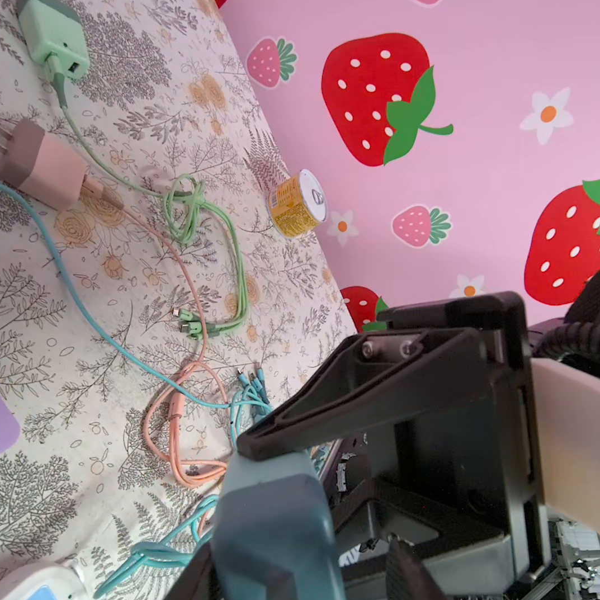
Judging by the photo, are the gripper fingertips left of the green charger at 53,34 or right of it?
Right.
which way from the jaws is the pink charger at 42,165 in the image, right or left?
Left.
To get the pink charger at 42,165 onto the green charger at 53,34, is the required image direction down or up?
Up.
